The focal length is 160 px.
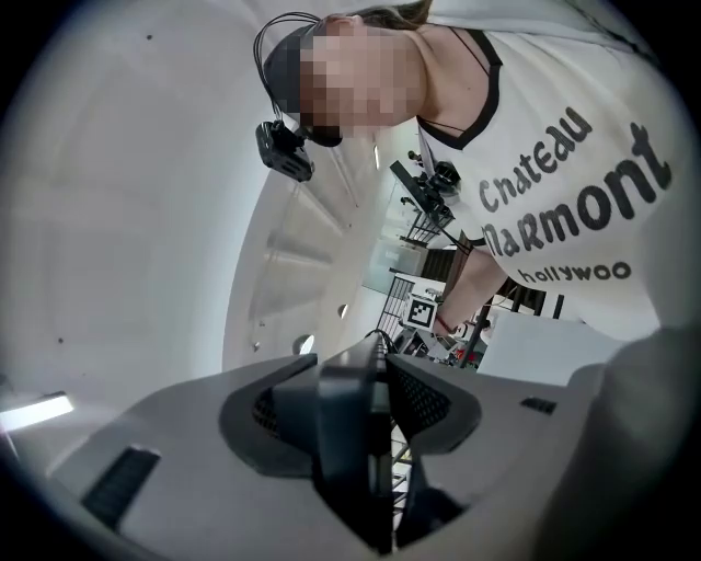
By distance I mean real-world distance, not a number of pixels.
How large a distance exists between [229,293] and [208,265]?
1.057ft

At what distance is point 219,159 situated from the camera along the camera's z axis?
854 mm

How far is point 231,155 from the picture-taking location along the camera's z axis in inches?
34.24

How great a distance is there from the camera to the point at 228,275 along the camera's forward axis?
96.2cm

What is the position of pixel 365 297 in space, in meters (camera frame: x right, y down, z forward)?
(0.666, 0.843, 6.803)

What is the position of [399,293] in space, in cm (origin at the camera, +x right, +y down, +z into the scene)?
(197.4, 63.0, 636.5)

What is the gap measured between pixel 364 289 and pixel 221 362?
6.13 meters

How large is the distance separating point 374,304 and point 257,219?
6.07 m

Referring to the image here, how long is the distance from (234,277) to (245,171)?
0.73m

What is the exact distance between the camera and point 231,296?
0.97 metres

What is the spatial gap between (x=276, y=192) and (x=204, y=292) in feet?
3.07

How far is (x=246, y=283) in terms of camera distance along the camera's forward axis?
1.07 metres

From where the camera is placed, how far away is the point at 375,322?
648.3 centimetres

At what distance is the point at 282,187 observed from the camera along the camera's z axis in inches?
42.43

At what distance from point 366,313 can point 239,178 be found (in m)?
6.29

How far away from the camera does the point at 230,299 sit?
3.162 ft

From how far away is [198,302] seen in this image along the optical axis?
107.1 centimetres

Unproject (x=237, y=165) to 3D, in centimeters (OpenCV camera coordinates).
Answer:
(-78.4, -78.0, 90.1)
